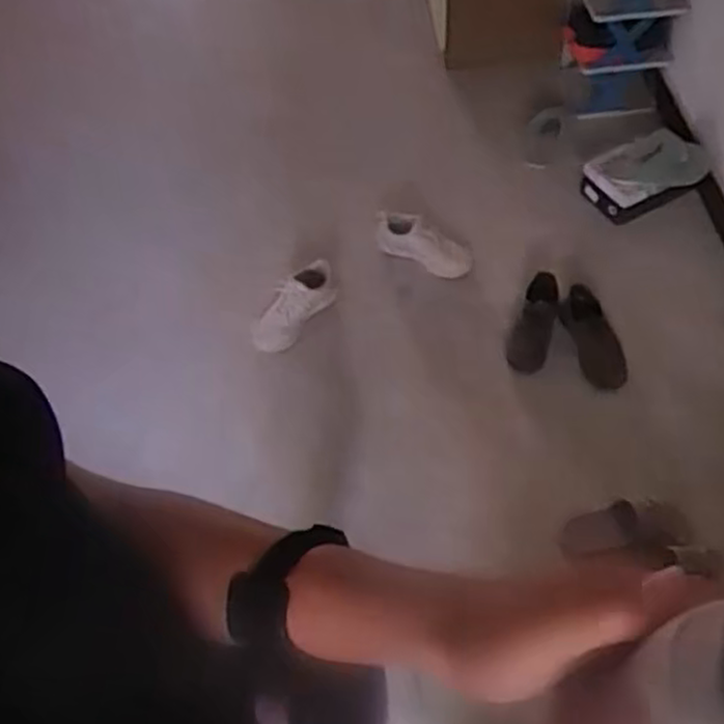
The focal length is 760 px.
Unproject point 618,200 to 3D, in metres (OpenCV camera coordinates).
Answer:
(0.715, -0.449, 2.112)

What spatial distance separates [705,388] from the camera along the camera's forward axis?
5.889 feet

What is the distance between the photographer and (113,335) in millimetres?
1865

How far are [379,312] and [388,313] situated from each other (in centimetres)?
2.5

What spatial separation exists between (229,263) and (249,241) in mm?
90

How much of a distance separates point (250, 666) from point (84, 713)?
0.080 meters

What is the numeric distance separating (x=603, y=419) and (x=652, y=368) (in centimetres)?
24.5

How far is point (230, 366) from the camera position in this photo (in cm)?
187.4

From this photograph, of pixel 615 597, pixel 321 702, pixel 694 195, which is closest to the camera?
pixel 615 597

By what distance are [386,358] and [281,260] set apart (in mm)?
383

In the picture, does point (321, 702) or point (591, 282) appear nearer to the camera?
point (321, 702)

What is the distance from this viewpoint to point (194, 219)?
201.6 cm

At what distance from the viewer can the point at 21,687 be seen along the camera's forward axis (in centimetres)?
35.4

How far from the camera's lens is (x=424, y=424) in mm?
1819

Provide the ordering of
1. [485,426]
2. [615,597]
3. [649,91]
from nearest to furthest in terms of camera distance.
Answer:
[615,597] → [485,426] → [649,91]

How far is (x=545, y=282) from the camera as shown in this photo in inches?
74.95

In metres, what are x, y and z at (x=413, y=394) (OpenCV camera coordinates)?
(0.125, 0.079, 1.842)

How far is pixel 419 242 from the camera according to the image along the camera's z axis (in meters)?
2.036

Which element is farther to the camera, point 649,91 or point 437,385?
point 649,91

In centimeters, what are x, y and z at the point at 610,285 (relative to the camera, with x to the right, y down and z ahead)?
(64.6, -19.8, 197.2)

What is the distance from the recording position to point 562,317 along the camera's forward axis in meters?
1.865

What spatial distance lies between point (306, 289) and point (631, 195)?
0.945 m
